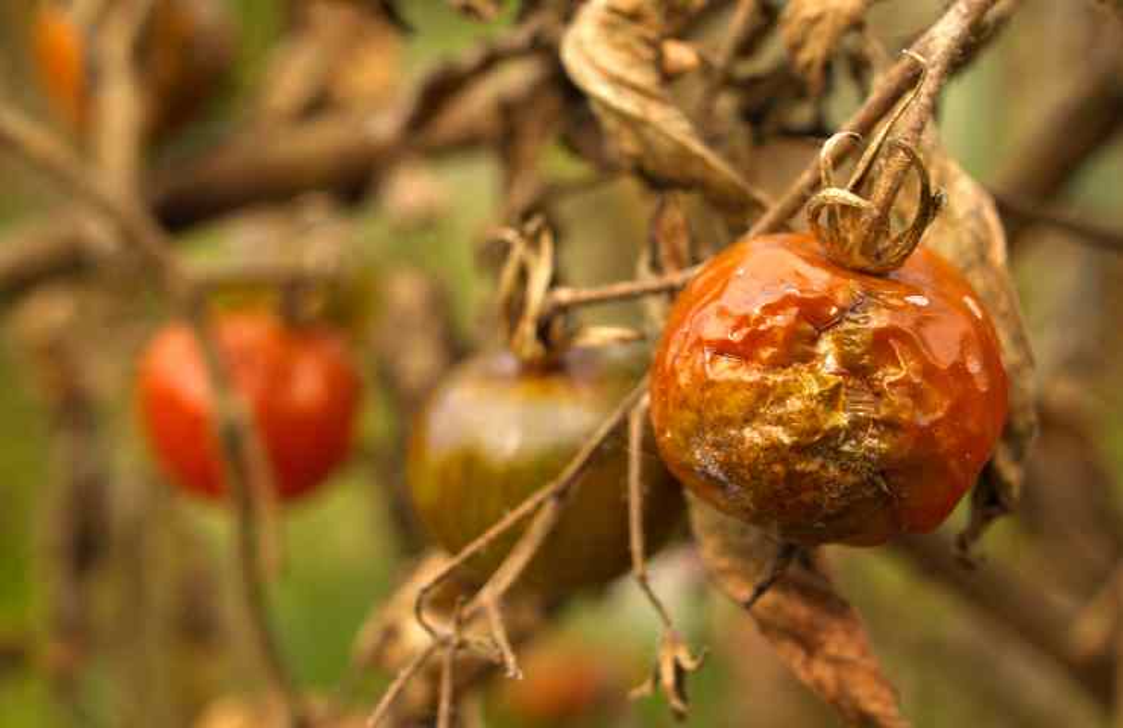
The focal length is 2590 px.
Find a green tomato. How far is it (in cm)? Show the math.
Location: (530, 451)
Endpoints: (421, 414), (673, 524)
Span in pixels = sqrt((673 - 421)**2 + (524 - 414)**2) = 275 px
Real span ~ 5.2 cm
Distance = focal length * real span / span in pixels = 2590 * 5.2 / 275 = 49.0 cm
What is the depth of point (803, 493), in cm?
39.7
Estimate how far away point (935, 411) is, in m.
0.394
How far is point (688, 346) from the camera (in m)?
0.400
